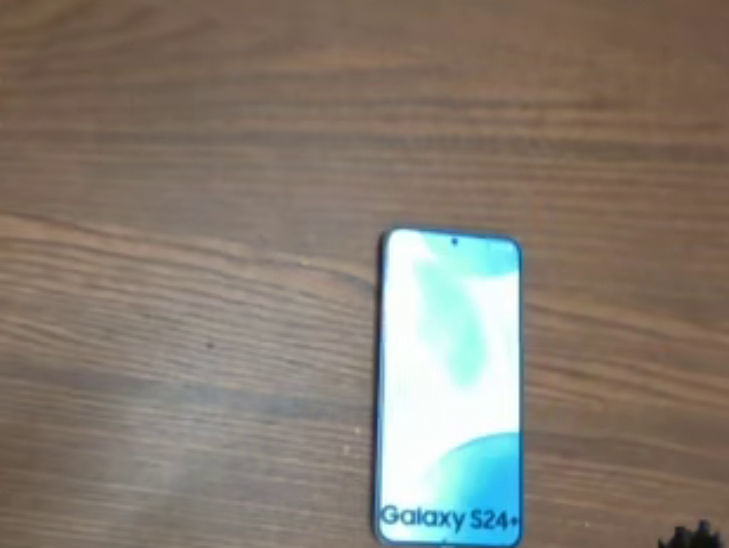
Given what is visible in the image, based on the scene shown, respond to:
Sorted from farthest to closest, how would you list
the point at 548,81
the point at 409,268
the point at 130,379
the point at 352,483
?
the point at 548,81 → the point at 409,268 → the point at 352,483 → the point at 130,379

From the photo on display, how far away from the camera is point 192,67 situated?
397 mm

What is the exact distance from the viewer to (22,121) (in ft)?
1.184

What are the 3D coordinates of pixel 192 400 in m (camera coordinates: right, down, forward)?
(-0.083, 0.060, 0.358)

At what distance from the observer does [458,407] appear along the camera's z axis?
395mm

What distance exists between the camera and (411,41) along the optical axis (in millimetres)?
442

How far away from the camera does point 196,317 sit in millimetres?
368

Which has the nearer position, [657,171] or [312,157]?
[312,157]

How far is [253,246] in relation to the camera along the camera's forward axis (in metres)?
0.385

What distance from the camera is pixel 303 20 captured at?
1.390 ft

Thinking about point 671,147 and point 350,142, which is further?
point 671,147

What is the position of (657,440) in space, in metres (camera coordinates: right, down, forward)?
(0.152, 0.089, 0.435)

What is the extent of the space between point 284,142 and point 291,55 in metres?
0.050

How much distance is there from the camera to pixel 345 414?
38.2 cm

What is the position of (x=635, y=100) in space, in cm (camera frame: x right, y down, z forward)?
(15.2, -9.9, 48.1)

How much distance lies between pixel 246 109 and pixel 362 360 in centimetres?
14.3

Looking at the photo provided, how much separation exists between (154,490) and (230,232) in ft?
0.431

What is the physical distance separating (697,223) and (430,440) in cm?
20.8

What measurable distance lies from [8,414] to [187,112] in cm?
17.6

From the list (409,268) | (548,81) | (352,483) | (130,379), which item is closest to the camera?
(130,379)

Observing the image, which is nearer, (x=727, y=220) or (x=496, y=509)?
(x=496, y=509)

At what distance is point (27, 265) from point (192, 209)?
0.086 m

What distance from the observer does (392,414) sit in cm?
38.4
